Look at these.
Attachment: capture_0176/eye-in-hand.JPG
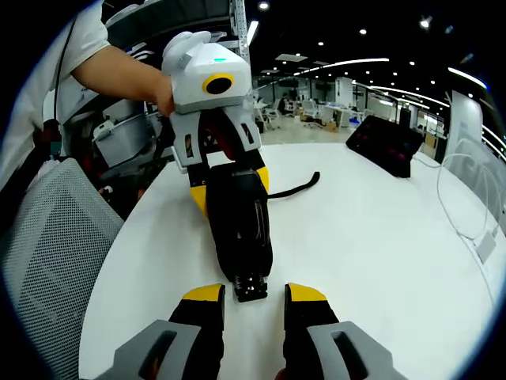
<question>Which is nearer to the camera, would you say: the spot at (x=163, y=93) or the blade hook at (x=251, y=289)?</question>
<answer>blade hook at (x=251, y=289)</answer>
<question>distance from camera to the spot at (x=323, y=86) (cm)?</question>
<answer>442</answer>
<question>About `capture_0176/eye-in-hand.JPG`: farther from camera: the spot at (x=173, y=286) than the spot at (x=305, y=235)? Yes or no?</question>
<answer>No.</answer>
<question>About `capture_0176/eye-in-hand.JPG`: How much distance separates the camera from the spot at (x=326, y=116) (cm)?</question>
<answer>356</answer>
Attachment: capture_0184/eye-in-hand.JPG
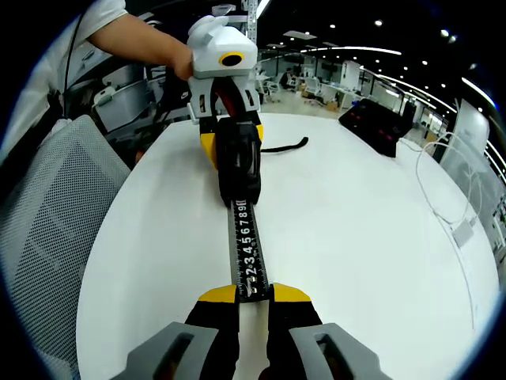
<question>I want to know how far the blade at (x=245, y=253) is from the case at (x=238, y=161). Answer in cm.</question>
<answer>9</answer>
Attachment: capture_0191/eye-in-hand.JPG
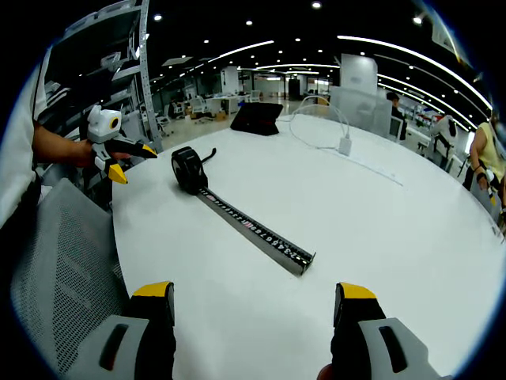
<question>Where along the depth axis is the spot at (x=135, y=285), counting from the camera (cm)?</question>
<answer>16</answer>
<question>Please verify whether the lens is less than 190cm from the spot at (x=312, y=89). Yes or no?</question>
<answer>No.</answer>
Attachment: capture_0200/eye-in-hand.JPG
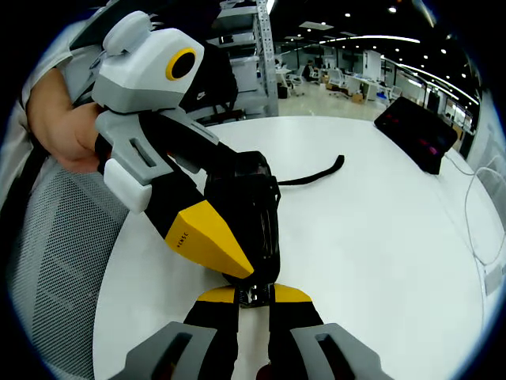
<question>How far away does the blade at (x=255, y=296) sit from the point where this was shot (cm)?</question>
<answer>11</answer>
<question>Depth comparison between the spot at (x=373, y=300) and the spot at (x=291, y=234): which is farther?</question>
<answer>spot at (x=291, y=234)</answer>
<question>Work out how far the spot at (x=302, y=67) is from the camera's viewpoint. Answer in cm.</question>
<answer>374</answer>
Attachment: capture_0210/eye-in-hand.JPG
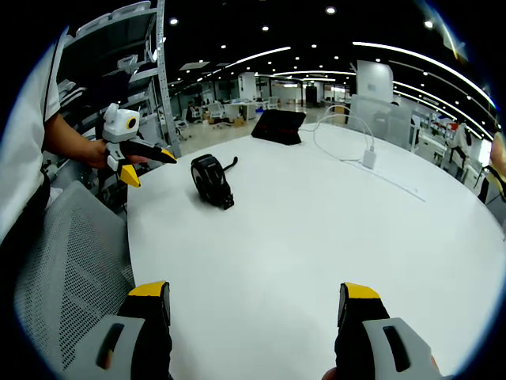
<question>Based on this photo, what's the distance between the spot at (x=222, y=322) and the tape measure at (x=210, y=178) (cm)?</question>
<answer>23</answer>
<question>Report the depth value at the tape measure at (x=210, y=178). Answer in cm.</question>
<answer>29</answer>
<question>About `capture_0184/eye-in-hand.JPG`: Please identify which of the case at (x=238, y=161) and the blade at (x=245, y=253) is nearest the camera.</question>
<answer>blade</answer>
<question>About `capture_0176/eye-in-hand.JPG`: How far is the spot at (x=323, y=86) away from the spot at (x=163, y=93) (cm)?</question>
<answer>620</answer>
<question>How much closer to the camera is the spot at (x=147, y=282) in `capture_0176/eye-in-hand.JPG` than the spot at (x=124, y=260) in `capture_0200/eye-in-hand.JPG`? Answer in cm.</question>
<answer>2</answer>
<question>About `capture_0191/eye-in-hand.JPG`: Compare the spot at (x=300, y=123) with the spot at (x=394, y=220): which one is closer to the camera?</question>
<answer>spot at (x=394, y=220)</answer>
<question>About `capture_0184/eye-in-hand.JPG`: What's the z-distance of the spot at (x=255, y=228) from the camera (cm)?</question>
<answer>15</answer>
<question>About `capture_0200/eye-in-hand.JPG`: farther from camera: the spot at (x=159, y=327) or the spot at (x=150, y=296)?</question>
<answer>spot at (x=150, y=296)</answer>
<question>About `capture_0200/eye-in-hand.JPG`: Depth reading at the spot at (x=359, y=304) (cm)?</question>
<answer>11</answer>
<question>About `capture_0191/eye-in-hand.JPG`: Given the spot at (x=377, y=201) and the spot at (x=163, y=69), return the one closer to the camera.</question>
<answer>spot at (x=377, y=201)</answer>
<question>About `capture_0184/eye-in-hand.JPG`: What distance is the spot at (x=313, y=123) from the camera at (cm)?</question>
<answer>42</answer>
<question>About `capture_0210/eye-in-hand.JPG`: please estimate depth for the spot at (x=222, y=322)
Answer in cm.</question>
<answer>14</answer>
